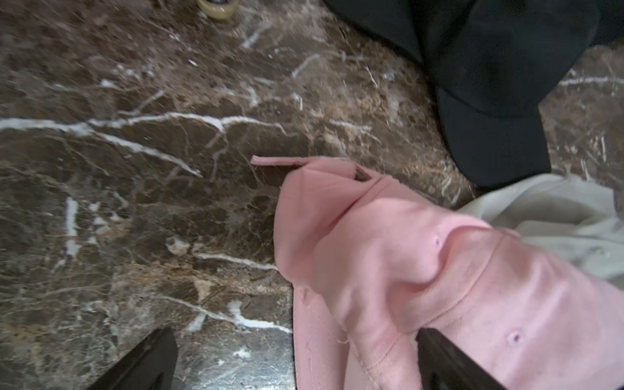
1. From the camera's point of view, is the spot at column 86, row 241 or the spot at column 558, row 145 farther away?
the spot at column 558, row 145
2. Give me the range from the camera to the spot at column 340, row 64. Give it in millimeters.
271 mm
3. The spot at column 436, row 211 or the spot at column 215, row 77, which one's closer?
the spot at column 436, row 211
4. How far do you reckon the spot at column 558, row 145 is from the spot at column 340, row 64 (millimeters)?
334 mm
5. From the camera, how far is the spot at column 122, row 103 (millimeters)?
190 mm
